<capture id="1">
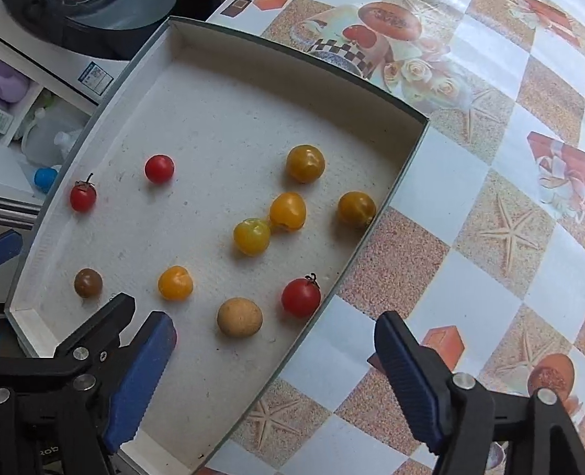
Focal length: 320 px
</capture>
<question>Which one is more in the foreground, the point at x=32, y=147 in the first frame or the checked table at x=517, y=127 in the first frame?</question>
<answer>the checked table at x=517, y=127 in the first frame</answer>
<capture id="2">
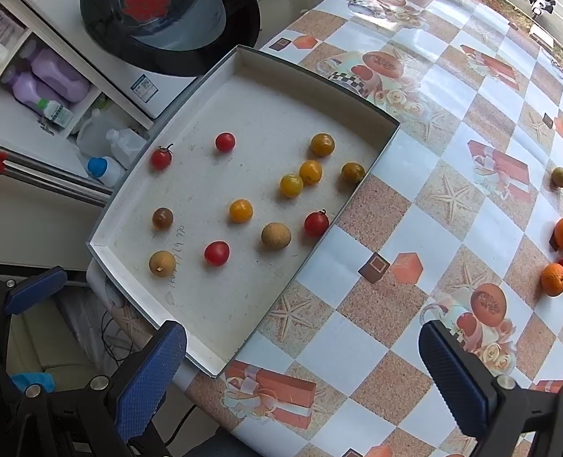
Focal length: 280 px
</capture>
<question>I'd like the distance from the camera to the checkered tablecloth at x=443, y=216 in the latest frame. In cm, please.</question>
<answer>roughly 24.0 cm</answer>
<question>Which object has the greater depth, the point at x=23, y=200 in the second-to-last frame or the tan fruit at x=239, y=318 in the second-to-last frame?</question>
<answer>the point at x=23, y=200 in the second-to-last frame</answer>
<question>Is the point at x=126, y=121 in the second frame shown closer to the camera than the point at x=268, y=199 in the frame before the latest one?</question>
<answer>no</answer>
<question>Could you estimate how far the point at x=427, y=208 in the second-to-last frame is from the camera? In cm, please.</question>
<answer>roughly 18.8 cm</answer>
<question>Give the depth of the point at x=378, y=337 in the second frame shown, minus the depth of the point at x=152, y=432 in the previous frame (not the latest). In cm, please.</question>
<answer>4.0 cm</answer>
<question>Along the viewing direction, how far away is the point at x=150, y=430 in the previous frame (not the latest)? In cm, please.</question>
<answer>roughly 19.2 cm</answer>
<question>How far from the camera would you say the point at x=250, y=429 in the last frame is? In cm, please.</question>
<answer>roughly 22.7 cm</answer>
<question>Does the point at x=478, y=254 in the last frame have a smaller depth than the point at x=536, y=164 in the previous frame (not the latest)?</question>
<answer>no</answer>
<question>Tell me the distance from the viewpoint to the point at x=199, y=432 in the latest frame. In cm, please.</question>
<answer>roughly 74.2 cm</answer>
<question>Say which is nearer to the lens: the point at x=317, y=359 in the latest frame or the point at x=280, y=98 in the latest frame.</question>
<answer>the point at x=317, y=359 in the latest frame</answer>
